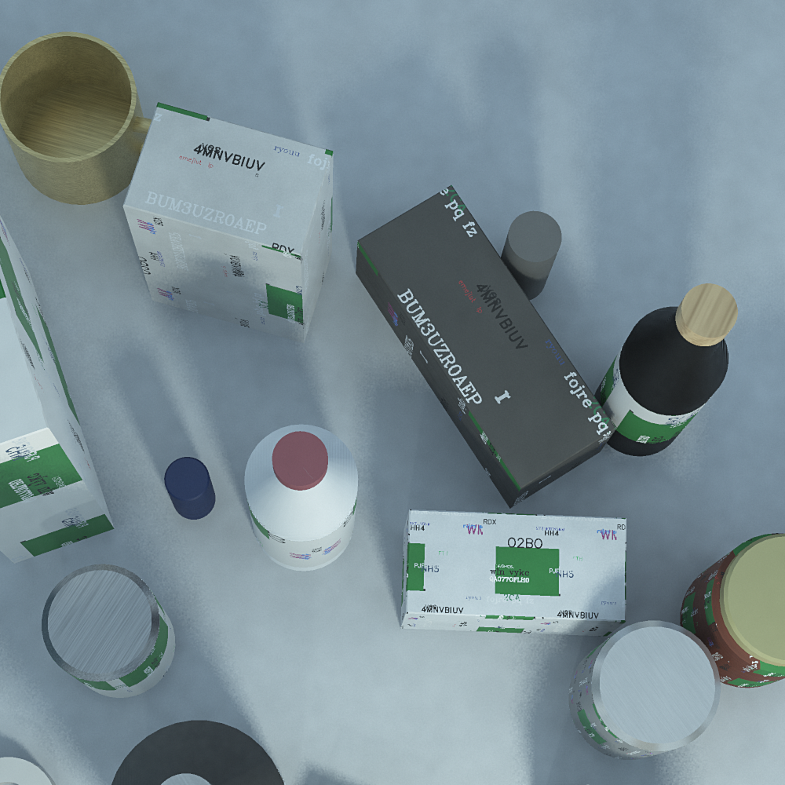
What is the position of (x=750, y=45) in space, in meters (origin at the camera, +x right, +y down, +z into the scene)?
(0.245, -0.238, 1.266)

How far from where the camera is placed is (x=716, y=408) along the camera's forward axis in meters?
1.203

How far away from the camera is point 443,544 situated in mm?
1097

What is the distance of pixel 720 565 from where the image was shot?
1075 mm

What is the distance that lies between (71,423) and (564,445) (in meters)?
0.296

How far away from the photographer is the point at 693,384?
1.041m

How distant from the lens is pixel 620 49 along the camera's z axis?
1262 mm

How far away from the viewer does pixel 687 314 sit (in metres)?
0.976

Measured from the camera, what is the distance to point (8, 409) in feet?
2.928

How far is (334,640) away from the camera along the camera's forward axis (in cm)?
115.8

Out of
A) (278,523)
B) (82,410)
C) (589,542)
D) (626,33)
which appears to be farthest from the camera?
(626,33)

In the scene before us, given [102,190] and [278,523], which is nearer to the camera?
[278,523]

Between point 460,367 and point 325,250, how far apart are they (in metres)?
0.118

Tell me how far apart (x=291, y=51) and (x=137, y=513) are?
1.088 ft

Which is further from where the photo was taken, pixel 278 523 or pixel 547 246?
pixel 547 246

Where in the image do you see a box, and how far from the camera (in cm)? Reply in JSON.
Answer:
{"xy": [513, 573], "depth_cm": 109.4}

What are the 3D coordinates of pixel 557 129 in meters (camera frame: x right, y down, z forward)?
(0.111, -0.177, 1.246)

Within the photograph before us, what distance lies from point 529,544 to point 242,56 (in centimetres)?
39.7

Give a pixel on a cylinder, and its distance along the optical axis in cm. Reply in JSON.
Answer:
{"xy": [190, 487], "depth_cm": 111.1}
